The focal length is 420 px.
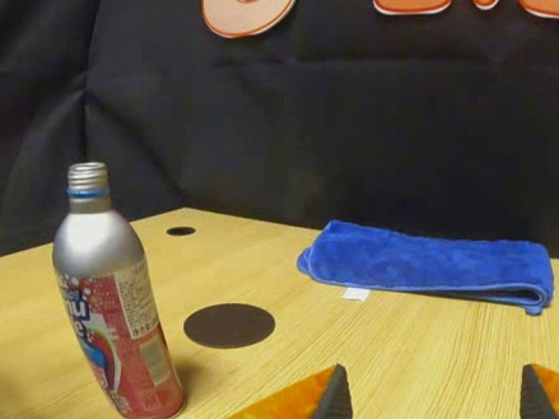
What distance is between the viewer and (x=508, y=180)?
1.604 feet

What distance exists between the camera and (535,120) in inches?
17.23

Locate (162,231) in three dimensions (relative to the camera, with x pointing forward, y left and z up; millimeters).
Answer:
(788, 238, -48)

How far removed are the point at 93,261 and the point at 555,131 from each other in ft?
1.737

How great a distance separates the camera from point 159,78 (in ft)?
2.837

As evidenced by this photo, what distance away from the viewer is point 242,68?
2.325ft

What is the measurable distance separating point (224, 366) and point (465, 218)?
0.413 meters

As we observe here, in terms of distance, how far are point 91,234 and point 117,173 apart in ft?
2.813

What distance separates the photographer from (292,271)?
55.7cm

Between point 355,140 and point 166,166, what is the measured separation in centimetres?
51.2

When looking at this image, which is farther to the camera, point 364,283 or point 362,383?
point 364,283

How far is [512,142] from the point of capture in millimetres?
468

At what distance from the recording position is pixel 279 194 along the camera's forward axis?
29.54 inches

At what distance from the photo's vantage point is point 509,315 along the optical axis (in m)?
0.374

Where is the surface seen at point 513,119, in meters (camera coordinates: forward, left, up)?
(0.457, -0.302, 0.139)

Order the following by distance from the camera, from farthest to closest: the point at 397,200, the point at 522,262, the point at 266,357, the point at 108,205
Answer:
1. the point at 397,200
2. the point at 522,262
3. the point at 266,357
4. the point at 108,205

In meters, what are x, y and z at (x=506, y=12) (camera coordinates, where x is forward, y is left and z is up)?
(0.411, -0.272, 0.301)

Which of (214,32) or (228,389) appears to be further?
(214,32)

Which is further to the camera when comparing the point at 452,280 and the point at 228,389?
the point at 452,280

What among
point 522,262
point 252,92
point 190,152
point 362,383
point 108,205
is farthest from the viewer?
point 190,152

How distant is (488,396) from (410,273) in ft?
0.784

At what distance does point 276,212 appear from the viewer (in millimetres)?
769
